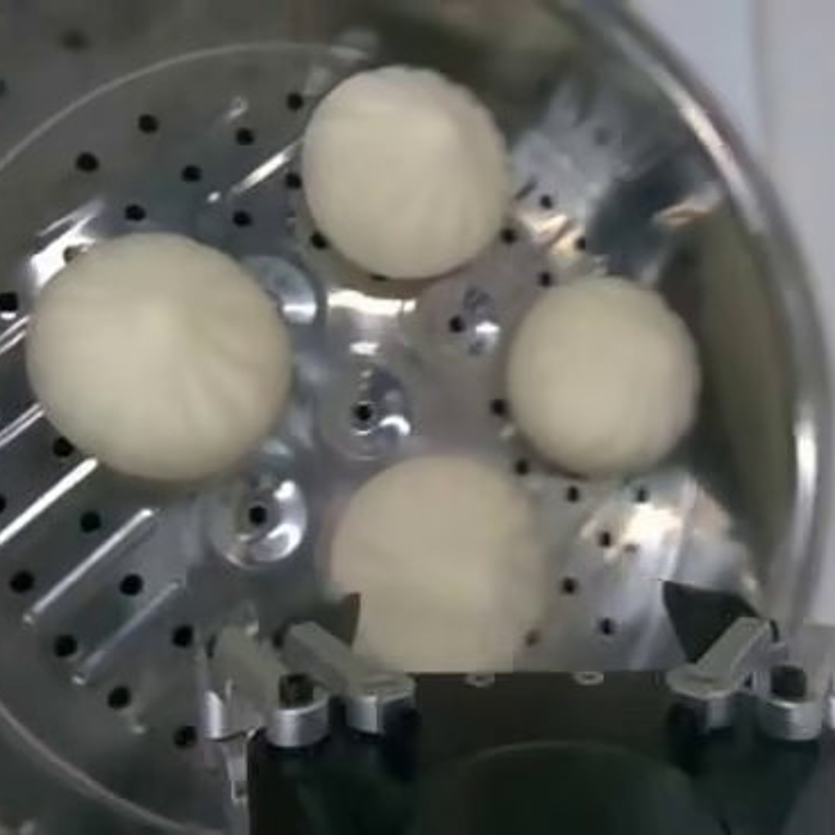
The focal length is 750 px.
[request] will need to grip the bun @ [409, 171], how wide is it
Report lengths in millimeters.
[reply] Around 72mm, I'd say.
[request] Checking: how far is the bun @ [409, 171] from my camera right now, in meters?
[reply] It's 0.248m away.
